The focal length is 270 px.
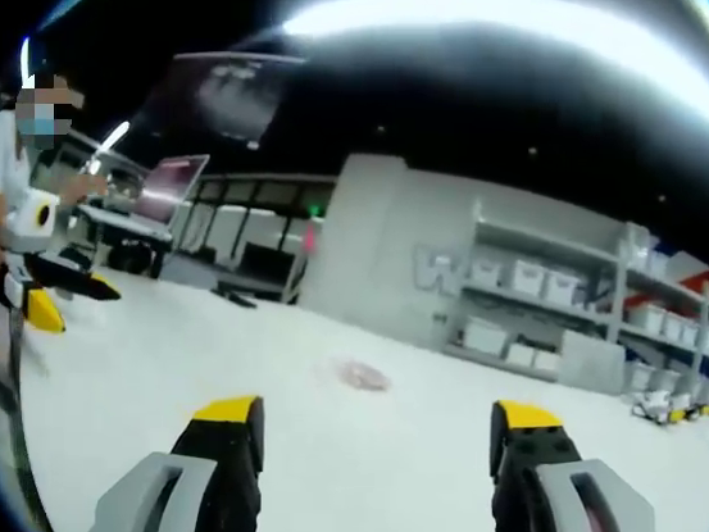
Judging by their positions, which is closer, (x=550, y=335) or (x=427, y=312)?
(x=550, y=335)

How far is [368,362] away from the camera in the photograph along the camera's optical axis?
0.600 metres

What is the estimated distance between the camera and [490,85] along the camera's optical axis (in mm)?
1962

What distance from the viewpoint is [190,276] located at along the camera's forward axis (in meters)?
2.406

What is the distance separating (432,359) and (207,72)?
1279mm

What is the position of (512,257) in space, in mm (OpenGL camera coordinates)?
(1588, 104, -2415)

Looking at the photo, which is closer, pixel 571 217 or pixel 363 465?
pixel 363 465

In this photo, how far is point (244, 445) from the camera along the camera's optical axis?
72mm

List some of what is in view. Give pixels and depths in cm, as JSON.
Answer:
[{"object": "table", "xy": [367, 472], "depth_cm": 17.8}, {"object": "bag", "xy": [363, 374], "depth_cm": 46.8}]

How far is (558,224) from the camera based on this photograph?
2.362 meters

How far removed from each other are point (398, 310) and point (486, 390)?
2.328 m

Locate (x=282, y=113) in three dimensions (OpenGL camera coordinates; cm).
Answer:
(-21.6, 44.8, -68.8)

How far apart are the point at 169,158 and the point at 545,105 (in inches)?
115.99

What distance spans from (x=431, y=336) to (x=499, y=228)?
4.205 feet

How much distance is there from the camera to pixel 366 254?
10.516 feet

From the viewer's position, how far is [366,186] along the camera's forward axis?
3.454 m

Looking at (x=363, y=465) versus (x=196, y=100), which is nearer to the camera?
(x=363, y=465)

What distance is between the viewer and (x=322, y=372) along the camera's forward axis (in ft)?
1.418
